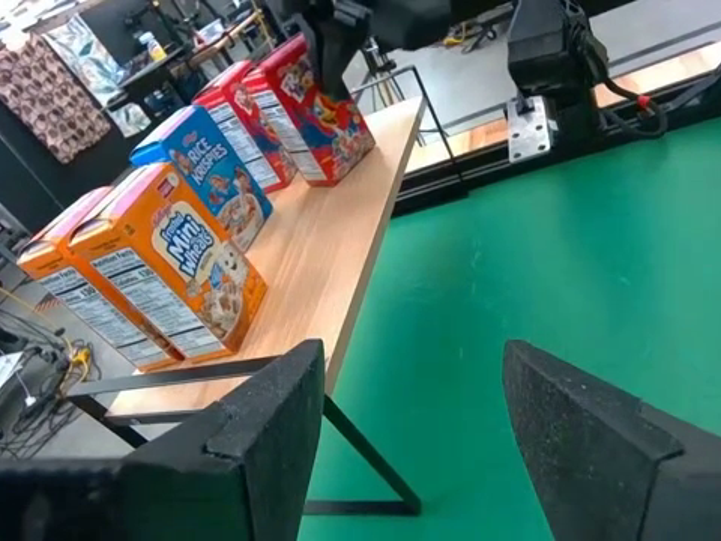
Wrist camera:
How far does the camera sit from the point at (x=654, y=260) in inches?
Depth: 16.3 inches.

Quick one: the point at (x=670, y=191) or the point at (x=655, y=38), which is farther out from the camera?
That would be the point at (x=655, y=38).

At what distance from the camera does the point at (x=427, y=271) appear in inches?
It's about 21.9 inches away.

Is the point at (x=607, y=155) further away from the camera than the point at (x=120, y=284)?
Yep.

